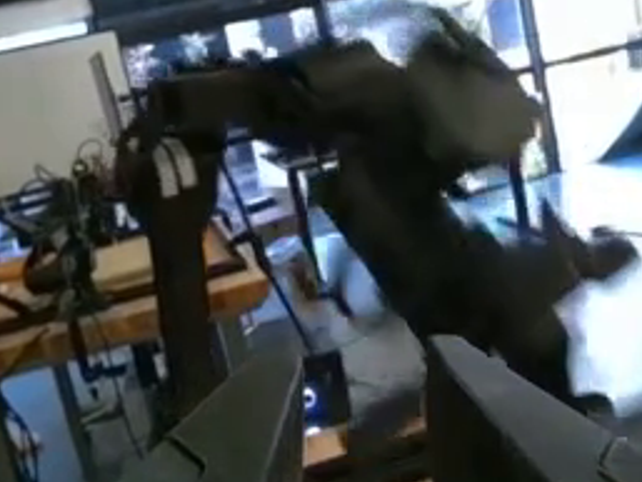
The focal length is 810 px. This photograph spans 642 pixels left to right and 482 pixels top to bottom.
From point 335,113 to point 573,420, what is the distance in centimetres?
32.2

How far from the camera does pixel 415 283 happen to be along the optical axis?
397 mm

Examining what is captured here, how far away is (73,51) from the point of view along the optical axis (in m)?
3.442

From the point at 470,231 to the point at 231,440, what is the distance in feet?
1.078

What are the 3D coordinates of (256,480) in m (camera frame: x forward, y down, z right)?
(0.067, 0.020, -0.005)

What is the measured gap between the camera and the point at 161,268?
67.7 cm

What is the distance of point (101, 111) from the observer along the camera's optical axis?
351.0cm

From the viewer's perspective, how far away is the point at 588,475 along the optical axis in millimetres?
69

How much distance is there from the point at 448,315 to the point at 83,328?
1.350 m

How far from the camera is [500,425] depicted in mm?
79

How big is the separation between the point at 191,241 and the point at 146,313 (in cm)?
93.3

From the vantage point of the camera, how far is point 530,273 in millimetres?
396

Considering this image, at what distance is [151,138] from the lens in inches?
23.50

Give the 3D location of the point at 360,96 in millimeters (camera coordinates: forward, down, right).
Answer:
(385, -69, 19)

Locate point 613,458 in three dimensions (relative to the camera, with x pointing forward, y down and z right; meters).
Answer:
(0.072, 0.019, 0.026)

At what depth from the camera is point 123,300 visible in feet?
5.421
